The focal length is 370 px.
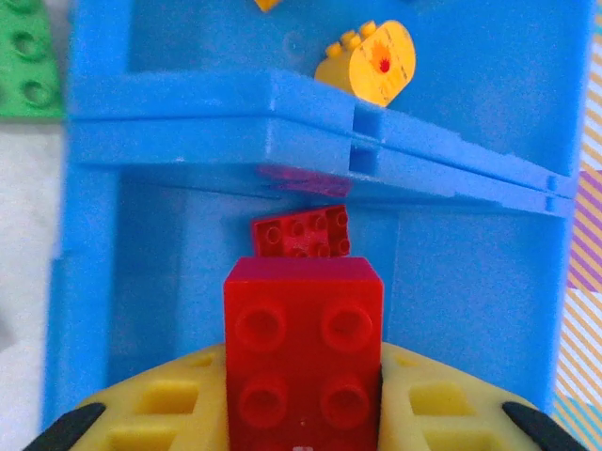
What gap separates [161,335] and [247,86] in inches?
5.64

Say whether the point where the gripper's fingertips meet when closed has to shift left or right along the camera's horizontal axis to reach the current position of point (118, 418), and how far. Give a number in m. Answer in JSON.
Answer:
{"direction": "left", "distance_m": 0.031}

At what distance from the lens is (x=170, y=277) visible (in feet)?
0.60

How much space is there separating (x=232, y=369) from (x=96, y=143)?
2.86 inches

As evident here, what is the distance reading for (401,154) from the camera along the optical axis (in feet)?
0.36

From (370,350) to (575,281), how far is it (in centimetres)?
27.7

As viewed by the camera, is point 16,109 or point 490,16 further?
point 490,16

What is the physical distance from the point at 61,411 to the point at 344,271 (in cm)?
5.7

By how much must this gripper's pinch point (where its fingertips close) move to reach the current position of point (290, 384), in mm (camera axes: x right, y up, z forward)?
(-3, 3, -18)

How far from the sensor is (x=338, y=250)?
222 millimetres

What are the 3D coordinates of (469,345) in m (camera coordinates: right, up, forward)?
(0.110, -0.076, 0.234)

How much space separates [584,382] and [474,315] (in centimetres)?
12.9

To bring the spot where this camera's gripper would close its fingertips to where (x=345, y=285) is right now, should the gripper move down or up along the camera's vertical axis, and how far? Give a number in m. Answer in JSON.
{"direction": "up", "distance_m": 0.024}

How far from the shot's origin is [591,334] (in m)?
0.27

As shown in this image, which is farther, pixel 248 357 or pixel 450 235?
pixel 450 235

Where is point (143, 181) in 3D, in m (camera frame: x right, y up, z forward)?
(-0.067, 0.020, 0.162)

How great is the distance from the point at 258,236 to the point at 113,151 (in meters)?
0.10

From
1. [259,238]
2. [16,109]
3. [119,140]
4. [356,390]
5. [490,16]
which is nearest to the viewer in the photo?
[356,390]

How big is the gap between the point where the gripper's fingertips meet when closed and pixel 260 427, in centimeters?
2.2

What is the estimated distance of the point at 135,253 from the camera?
173 mm

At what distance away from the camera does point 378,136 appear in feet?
0.34

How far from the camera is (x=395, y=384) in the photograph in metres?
0.07

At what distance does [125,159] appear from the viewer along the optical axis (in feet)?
0.32

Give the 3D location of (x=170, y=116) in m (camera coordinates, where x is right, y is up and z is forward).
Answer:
(-0.031, 0.027, 0.091)

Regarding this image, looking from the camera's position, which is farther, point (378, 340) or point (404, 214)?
point (404, 214)

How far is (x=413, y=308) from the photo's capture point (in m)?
0.27

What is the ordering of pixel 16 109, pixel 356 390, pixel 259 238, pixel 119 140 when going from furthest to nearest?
pixel 259 238
pixel 16 109
pixel 119 140
pixel 356 390
